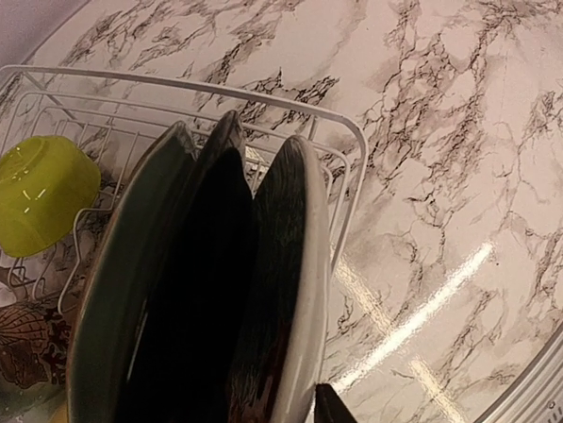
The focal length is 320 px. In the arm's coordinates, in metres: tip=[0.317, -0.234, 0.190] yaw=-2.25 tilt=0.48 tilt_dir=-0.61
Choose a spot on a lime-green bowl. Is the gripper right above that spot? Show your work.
Lime-green bowl: at (44, 179)
Where the gripper would land: (277, 302)
Error right in the image: about -0.165 m
Error up in the image: about 0.098 m
Image right, in the arm's axes = (cos(yaw), sin(yaw)) = (cos(-2.25), sin(-2.25)) = (-0.628, -0.778)
Image up, in the arm's axes = (-sin(yaw), cos(yaw)) = (0.778, -0.628)
Move = error right * image right + error up * image up = -0.165 * (-0.628, -0.778) + 0.098 * (0.778, -0.628) = (0.180, 0.067) m
New position = tip + move = (0.317, -0.234) + (0.180, 0.067) = (0.497, -0.167) m
Length of the move = sqrt(0.180^2 + 0.067^2) = 0.192 m
Lined up (within 0.02 m)? 0.192 >= 0.02, so no
